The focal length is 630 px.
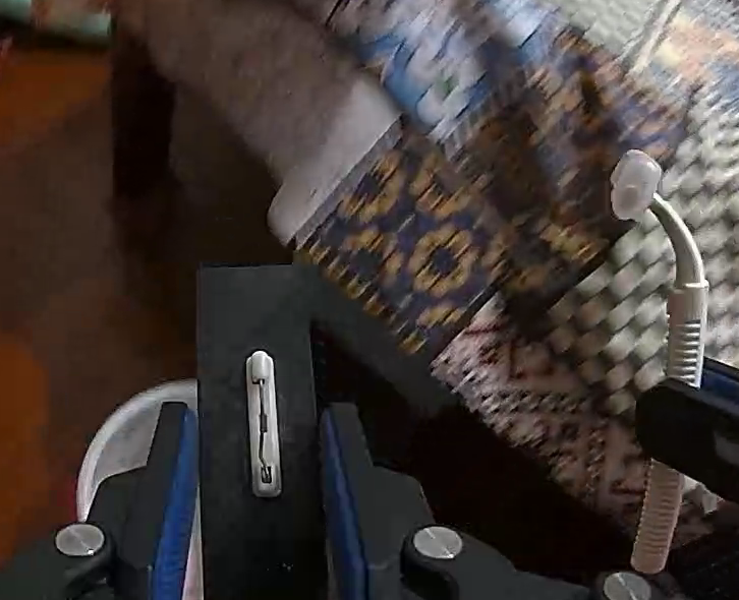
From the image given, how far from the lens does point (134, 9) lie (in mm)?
435

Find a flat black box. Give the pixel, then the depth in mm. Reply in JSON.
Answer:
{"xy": [259, 396], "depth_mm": 122}

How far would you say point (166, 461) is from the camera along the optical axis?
3.77 inches

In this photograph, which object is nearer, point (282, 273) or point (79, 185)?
point (282, 273)

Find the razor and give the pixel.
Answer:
(674, 284)

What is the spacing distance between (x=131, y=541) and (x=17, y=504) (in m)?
0.596

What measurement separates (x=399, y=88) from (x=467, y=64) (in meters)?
0.047

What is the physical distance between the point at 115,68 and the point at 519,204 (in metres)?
0.403

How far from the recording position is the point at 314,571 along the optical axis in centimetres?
10.9

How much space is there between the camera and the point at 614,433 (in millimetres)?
399

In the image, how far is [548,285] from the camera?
0.387 meters

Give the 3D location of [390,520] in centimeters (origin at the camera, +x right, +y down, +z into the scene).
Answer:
(0.4, 3.2, 8.7)

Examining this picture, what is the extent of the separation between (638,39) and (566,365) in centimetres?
25.3

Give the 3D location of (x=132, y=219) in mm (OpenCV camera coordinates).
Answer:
(-292, -100, 733)

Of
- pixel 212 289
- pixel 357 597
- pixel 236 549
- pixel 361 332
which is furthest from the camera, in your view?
pixel 361 332

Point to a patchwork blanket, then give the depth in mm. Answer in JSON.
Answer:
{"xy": [567, 40], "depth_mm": 367}

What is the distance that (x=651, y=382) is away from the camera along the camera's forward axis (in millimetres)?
375

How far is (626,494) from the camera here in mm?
408

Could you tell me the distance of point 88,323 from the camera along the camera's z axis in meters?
0.656

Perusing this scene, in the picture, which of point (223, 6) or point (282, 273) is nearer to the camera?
point (282, 273)
